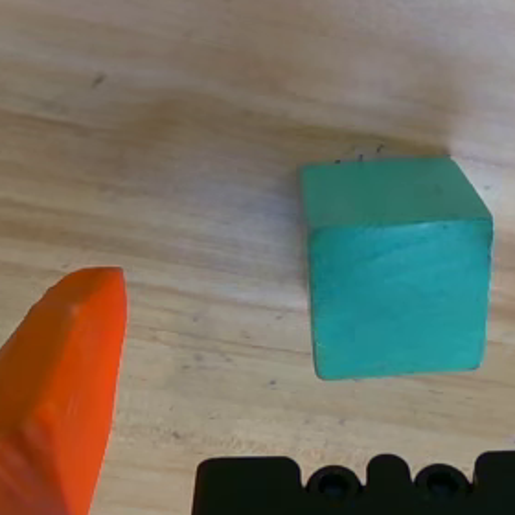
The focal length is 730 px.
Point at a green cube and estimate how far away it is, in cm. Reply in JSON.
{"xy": [400, 228], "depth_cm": 15.6}
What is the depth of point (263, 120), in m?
0.186
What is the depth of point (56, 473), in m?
0.100
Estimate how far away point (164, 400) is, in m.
0.223
